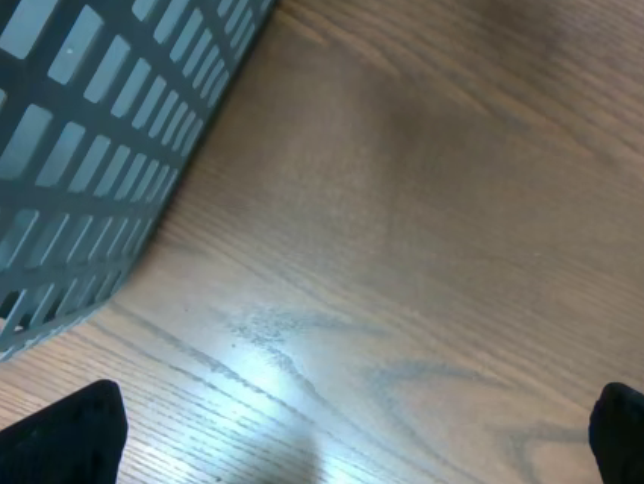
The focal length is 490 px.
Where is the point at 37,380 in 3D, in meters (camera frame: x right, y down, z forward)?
(-0.214, 0.104, 0.385)

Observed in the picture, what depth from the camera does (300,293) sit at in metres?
0.375

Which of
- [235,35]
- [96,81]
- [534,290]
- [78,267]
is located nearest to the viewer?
[96,81]

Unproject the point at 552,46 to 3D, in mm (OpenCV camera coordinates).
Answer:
(179, -152, 367)

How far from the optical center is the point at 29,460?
3.04 inches

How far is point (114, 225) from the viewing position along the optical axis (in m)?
0.288

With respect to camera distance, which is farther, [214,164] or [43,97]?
[214,164]

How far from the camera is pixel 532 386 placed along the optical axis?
0.362m

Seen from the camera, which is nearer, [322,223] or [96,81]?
[96,81]

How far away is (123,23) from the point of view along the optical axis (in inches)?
7.19

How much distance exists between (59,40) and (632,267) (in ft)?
1.267

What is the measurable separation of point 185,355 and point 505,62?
33.1cm

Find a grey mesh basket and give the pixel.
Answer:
(20, 158)

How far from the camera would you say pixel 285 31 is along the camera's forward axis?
0.381m

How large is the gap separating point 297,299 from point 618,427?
30.1 cm

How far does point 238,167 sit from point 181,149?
0.204ft

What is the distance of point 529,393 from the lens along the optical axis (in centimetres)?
36.2

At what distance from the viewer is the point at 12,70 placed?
0.141 m
